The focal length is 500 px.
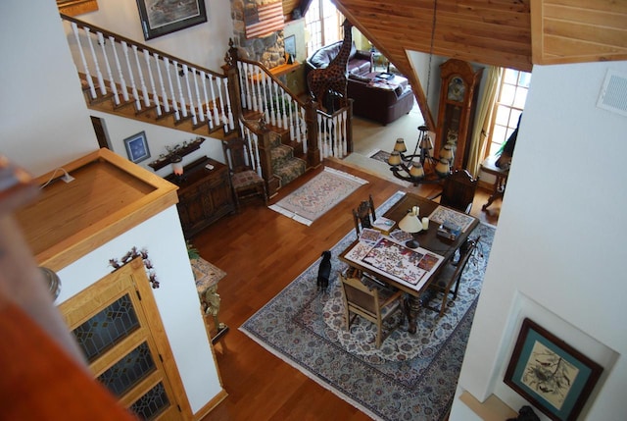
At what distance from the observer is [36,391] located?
16.1 inches

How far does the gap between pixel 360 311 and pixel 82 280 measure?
3033 millimetres

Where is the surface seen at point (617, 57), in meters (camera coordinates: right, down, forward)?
(1.36, -0.68, 2.22)

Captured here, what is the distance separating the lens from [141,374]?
165 inches

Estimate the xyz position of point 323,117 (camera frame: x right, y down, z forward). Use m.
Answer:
(0.18, -1.62, 8.66)

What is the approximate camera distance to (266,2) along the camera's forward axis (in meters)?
9.21

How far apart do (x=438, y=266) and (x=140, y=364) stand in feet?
10.3

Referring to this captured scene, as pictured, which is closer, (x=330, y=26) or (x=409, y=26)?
(x=409, y=26)

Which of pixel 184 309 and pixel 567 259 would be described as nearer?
pixel 567 259

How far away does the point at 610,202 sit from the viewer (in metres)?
2.50

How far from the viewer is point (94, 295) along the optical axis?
3.46 metres

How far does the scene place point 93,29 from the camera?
563cm

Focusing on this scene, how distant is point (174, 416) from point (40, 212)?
2323mm

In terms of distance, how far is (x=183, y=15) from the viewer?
8.12m

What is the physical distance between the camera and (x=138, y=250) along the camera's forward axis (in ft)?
12.0

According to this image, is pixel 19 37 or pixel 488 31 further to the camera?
pixel 488 31

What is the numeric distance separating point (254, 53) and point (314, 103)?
220 centimetres

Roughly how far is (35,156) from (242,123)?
163 inches

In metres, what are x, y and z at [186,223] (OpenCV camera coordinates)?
(-1.79, 0.18, 7.05)

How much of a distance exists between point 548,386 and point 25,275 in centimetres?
366

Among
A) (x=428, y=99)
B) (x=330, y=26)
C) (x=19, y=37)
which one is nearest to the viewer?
(x=19, y=37)

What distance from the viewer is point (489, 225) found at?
742cm

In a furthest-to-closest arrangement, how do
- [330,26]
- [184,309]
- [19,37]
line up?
[330,26], [184,309], [19,37]
